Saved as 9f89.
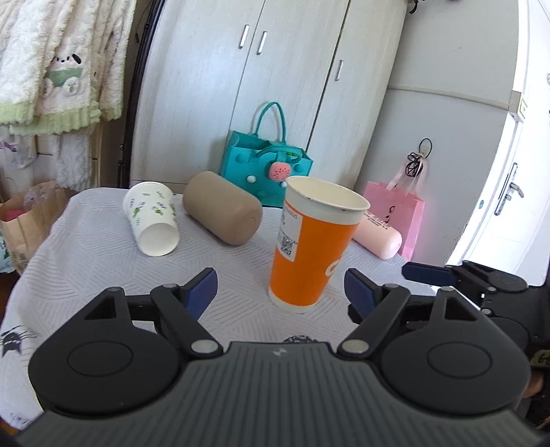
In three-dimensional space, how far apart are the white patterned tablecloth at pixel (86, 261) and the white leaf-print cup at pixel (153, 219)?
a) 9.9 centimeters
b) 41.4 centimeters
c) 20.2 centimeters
a
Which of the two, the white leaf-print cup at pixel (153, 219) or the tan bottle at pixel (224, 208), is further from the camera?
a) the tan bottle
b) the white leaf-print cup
a
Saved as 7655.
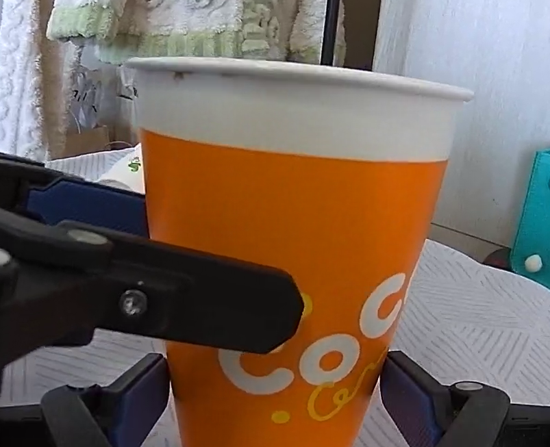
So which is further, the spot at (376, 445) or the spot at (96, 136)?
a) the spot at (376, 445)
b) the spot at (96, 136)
b
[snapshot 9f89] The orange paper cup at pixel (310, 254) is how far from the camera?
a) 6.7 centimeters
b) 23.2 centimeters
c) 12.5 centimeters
b
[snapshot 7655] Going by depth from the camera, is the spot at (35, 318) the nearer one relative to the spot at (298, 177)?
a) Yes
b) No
a
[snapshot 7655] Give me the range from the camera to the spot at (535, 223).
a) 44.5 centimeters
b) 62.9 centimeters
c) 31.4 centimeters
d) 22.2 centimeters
b
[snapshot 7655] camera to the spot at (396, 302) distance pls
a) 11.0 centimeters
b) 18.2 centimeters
a
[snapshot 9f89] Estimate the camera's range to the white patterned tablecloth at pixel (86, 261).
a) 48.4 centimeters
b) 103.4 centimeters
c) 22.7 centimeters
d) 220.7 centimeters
c
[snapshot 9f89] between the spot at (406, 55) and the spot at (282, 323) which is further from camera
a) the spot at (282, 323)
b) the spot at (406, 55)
b
